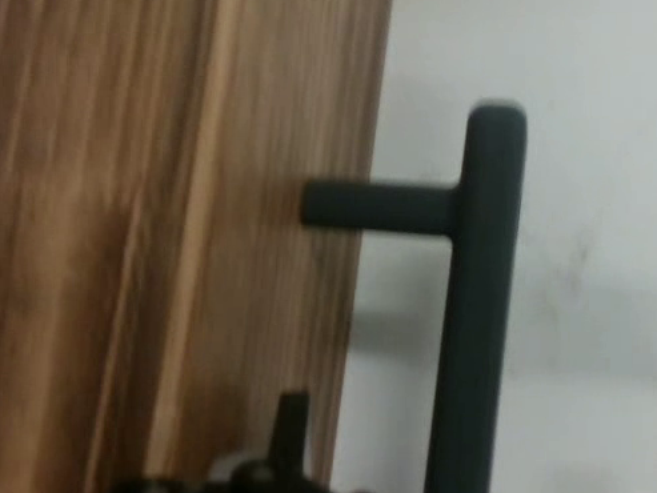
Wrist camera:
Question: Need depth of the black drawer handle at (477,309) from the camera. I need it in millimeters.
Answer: ~198 mm

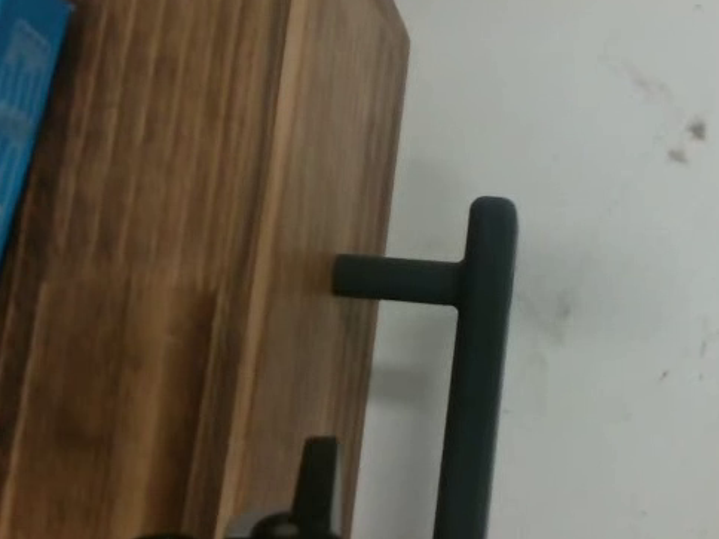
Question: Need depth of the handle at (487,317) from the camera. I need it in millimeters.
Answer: ~273 mm

